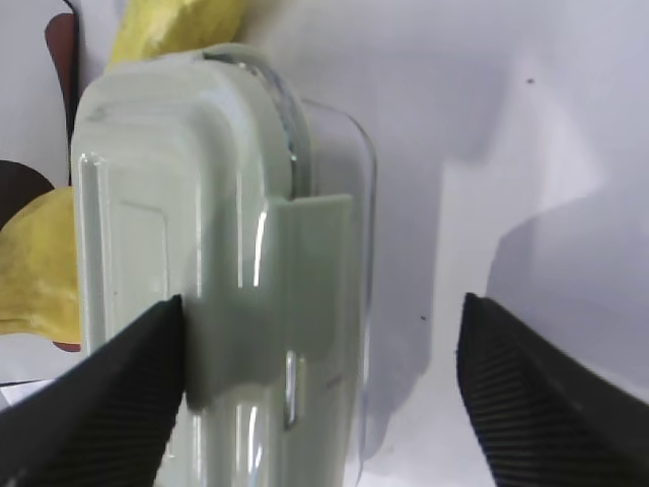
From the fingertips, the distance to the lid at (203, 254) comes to 3.6 centimetres.
